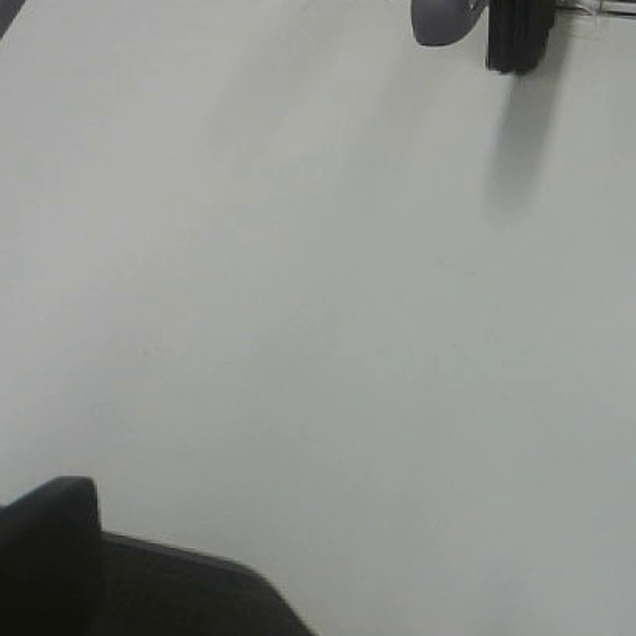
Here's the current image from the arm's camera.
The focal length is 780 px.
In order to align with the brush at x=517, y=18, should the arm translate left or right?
right
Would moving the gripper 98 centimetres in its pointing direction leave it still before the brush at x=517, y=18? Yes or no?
no
